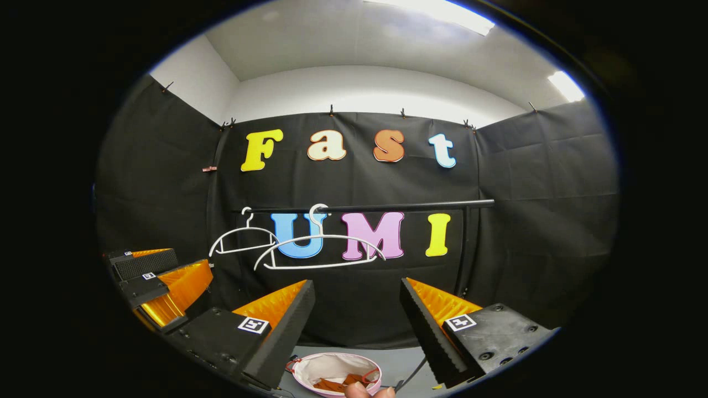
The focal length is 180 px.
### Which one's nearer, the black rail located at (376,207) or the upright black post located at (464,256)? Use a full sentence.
Of the black rail located at (376,207) and the upright black post located at (464,256), the shallower in depth is the upright black post.

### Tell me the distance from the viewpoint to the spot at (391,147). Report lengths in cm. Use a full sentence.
From the lens, the spot at (391,147) is about 106.1 centimeters away.

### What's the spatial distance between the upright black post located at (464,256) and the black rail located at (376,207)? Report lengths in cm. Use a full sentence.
Measured in 3D, the distance from the upright black post located at (464,256) to the black rail located at (376,207) is 22.7 centimeters.

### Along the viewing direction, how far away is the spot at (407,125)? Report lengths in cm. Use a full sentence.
The spot at (407,125) lies at roughly 110.3 centimeters from the camera.

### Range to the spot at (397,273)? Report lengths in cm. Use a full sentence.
Seen from the camera, the spot at (397,273) lies at a depth of 95.4 centimeters.

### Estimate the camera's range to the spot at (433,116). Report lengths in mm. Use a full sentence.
The z-distance from the camera to the spot at (433,116) is 1166 millimeters.

